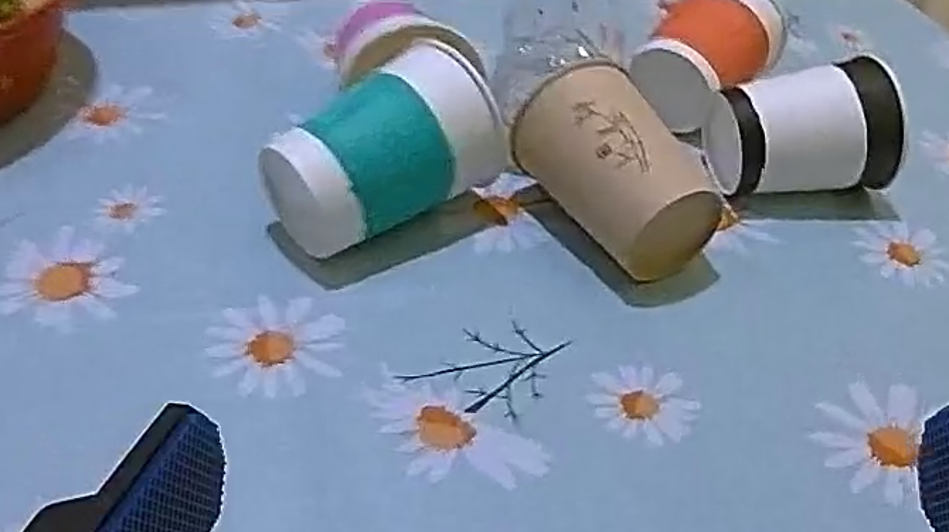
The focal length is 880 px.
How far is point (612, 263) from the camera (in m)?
0.394
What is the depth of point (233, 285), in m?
0.348
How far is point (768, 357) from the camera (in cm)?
35.5
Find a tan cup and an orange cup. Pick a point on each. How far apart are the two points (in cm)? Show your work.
Tan cup: pixel (608, 159), depth ~ 37.2 cm
Orange cup: pixel (717, 37), depth ~ 48.3 cm
Gap across the image ~ 9.5 cm
Depth gap = 48.3 - 37.2 = 11.1 cm
Distance = sqrt(gap across the image**2 + depth gap**2) = sqrt(9.5**2 + 11.1**2) = 14.6 cm
